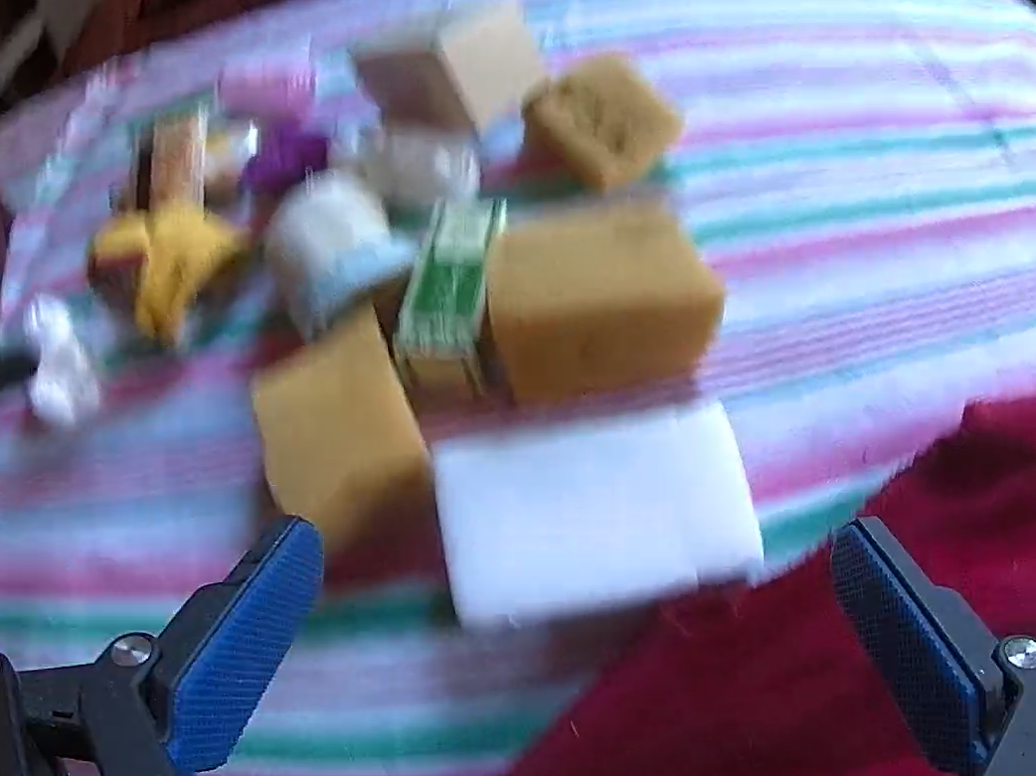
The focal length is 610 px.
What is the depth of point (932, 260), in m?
0.262
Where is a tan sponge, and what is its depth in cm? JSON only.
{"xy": [608, 296], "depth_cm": 19.8}
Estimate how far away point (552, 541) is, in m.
0.178
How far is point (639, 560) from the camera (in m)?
0.174
